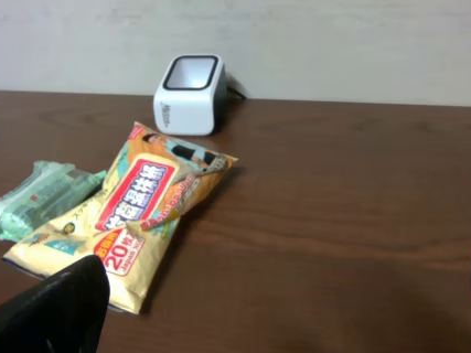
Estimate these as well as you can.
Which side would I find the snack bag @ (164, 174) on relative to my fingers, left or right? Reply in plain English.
The lateral correction needed for the snack bag @ (164, 174) is to the left.
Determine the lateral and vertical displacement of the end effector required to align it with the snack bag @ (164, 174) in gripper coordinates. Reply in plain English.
The sideways and vertical offset from the gripper's axis to the snack bag @ (164, 174) is 114 mm to the left and 90 mm down.
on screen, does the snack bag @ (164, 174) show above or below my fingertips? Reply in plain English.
The snack bag @ (164, 174) appears above the fingertips in the picture.
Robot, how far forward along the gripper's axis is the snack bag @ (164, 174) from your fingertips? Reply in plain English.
The fingertips would draw level with the snack bag @ (164, 174) after a forward move of 230 mm.
